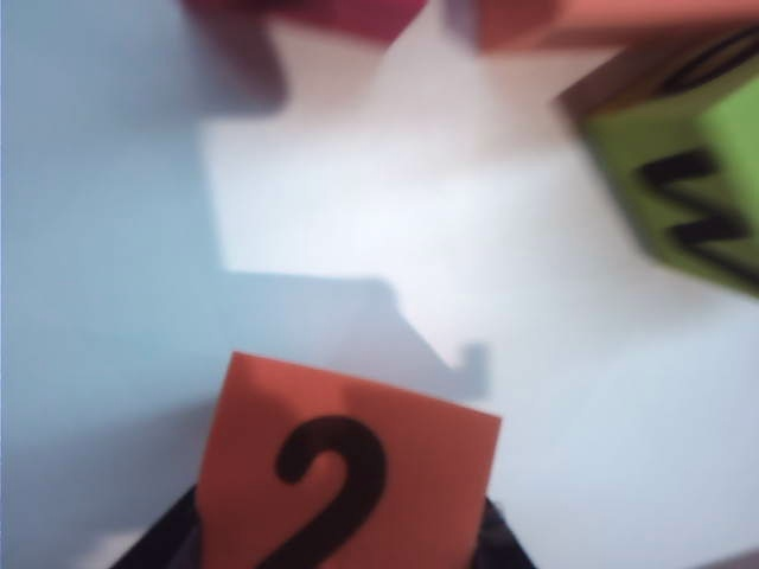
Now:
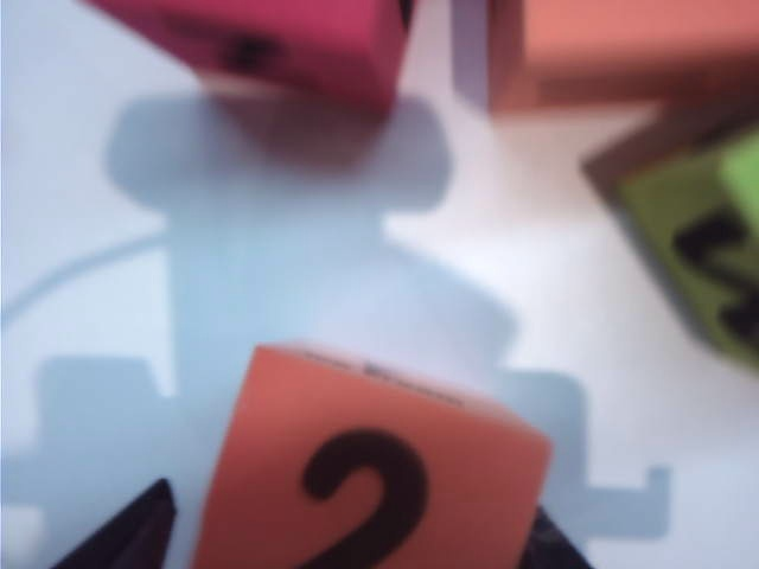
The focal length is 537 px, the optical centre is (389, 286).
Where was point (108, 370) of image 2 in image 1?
[109, 316]
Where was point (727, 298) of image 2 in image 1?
[680, 218]
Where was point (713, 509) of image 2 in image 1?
[646, 379]
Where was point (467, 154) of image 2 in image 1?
[456, 89]
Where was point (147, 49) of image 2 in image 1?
out of view
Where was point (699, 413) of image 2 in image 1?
[639, 306]
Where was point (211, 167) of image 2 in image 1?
[200, 104]
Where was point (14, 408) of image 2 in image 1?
[7, 363]
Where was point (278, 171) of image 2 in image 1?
[271, 107]
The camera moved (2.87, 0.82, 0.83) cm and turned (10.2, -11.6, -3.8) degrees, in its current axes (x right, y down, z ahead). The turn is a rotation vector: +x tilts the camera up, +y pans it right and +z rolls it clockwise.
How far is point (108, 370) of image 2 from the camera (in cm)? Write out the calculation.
Match in image 1: (109, 316)
Lens distortion: small
Without the rotation = (109, 316) rotated by (-10.2, 11.6, 3.8) degrees = (227, 393)
Shift in x = 227 − 108 = 119 px
Pixels from centre = 227 − 389 = -162 px
Depth = (focal length × move right − pixels from centre × move ahead) ÷ shift = (537 × 2.87 − (-162) × 0.83) ÷ 119 = (1541.19 − (-134.46)) ÷ 119 = 1675.65 ÷ 119 = 14.1 cm
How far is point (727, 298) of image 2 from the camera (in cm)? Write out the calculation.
Match in image 1: (680, 218)
Lens distortion: small
Without the rotation = (680, 218) rotated by (-10.2, 11.6, 3.8) degrees = (840, 338)
Shift in x = 840 − 727 = 113 px
Pixels from centre = 840 − 389 = 451 px
Depth = (focal length × move right − pixels from centre × move ahead) ÷ shift = (537 × 2.87 − 451 × 0.83) ÷ 113 = (1541.19 − 374.33) ÷ 113 = 1166.86 ÷ 113 = 10.3 cm
